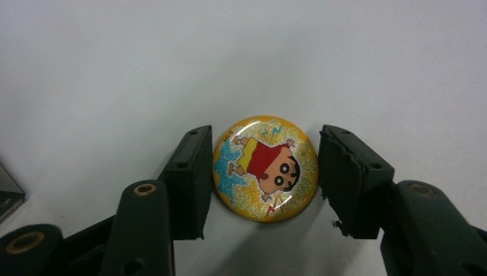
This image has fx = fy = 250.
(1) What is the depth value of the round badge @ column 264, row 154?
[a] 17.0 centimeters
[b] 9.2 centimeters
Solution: [b]
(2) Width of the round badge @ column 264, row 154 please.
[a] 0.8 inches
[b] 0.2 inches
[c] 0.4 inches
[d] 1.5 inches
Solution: [d]
